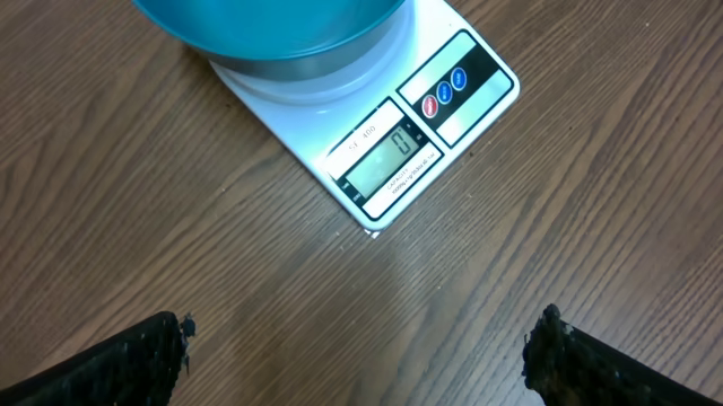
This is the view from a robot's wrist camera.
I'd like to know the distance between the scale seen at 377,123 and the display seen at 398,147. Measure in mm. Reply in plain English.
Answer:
21 millimetres
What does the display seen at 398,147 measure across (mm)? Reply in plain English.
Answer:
It's about 21 millimetres across.
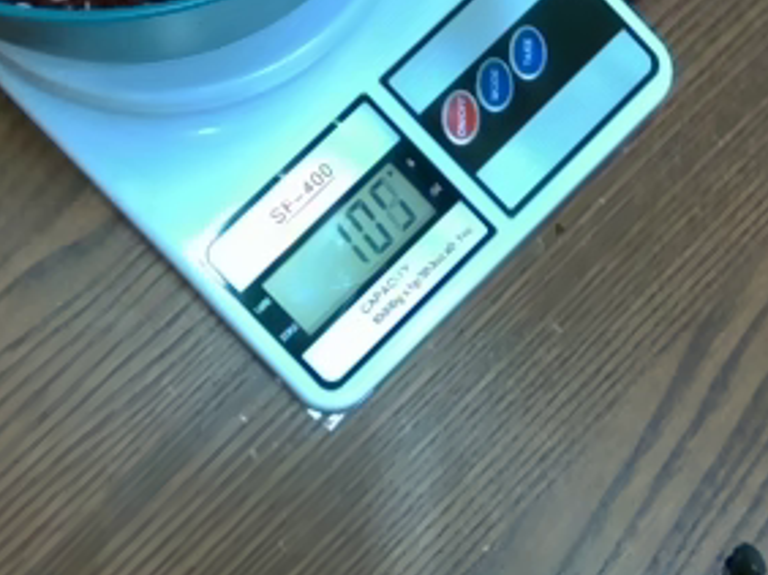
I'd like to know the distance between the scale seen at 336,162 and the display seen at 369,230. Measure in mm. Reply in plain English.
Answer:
22 millimetres
